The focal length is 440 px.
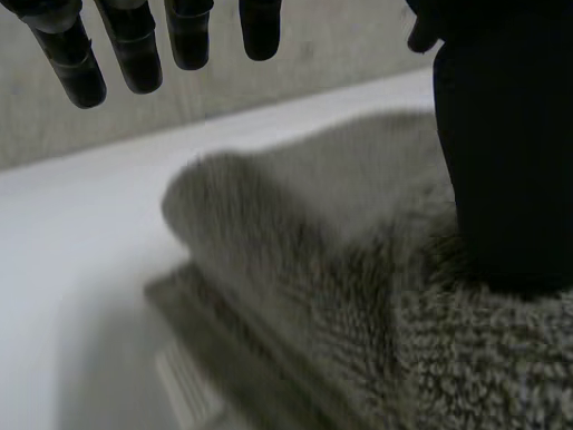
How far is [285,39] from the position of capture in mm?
680

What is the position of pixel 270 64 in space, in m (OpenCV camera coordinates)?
(-0.025, -0.234, 0.681)

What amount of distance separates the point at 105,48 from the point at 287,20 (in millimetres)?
271

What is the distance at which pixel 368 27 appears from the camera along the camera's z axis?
73.9cm

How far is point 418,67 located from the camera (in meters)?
0.809

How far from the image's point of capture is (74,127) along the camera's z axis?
58.5 cm

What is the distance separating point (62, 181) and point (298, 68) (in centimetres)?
40.0

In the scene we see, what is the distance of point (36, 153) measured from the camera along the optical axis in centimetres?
57.3

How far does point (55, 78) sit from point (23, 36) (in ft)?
0.187

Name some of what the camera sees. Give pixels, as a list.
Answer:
- towel (365, 287)

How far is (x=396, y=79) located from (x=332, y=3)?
6.58 inches

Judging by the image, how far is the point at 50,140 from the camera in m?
0.576

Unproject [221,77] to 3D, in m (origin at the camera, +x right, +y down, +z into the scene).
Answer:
(-0.098, -0.206, 0.655)

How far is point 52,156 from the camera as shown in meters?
0.581

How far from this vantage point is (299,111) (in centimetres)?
65.0
